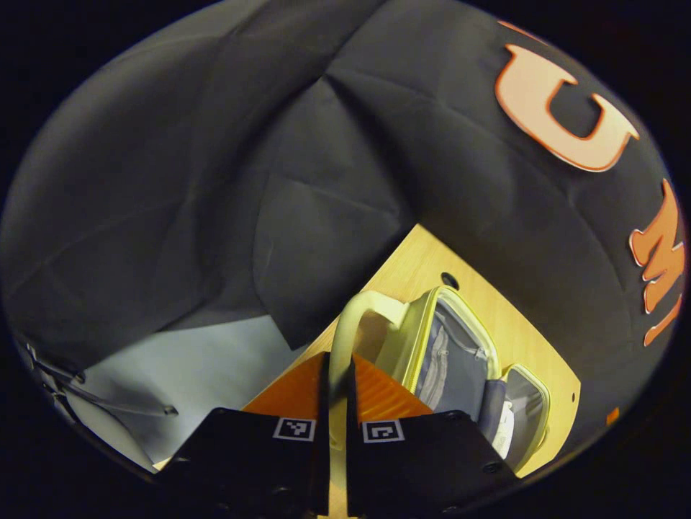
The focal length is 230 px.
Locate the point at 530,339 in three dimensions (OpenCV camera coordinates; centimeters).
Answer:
(54.7, 26.0, 47.6)

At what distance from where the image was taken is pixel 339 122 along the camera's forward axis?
1.546 ft

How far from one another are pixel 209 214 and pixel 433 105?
587mm

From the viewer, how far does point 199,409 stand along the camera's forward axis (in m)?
0.621

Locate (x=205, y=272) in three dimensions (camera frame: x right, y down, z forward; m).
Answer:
(-0.426, 0.042, 0.609)

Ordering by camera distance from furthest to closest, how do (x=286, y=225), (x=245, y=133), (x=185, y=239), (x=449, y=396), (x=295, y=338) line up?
(x=295, y=338) > (x=286, y=225) > (x=185, y=239) > (x=245, y=133) > (x=449, y=396)

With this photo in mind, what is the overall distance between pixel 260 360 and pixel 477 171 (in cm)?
110.4

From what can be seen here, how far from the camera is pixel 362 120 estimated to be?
46.3cm

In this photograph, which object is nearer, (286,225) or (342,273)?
(286,225)

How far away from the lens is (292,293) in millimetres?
811

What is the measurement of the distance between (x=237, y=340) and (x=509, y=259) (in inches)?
42.72

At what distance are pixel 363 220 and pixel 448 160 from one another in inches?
12.01

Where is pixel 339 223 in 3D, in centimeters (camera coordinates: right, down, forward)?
(-1.7, -11.6, 65.1)

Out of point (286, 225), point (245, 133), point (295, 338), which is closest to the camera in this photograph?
point (245, 133)

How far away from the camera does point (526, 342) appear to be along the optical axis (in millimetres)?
457

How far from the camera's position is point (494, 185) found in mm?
405

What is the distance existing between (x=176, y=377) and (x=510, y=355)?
1.189 meters

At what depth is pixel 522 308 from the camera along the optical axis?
529 mm

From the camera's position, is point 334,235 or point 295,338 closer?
point 334,235

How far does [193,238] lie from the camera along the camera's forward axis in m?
0.486

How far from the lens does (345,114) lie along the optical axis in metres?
0.457

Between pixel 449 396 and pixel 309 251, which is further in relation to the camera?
pixel 309 251

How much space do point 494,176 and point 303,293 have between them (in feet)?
2.366
